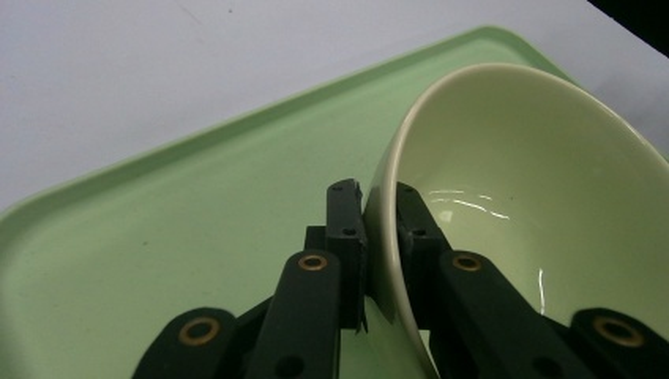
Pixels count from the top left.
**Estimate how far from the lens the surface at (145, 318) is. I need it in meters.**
Relative to the camera, the surface at (145, 318) sits at a depth of 0.132 m.

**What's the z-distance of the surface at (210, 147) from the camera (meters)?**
Seen from the camera, the surface at (210, 147) lies at a depth of 0.173 m.

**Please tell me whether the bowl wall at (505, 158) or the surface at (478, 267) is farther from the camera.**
Looking at the bowl wall at (505, 158) and the surface at (478, 267), the one further back is the bowl wall at (505, 158).

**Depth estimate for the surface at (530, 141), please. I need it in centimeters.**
In camera coordinates, the surface at (530, 141) has a depth of 11.8 cm.

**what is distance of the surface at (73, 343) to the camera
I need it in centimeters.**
From the viewpoint of this photo, the surface at (73, 343) is 12.2 cm away.

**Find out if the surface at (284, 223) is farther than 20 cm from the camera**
no

